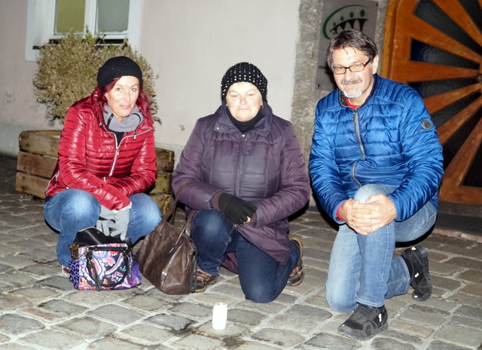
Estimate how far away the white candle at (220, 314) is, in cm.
367.2
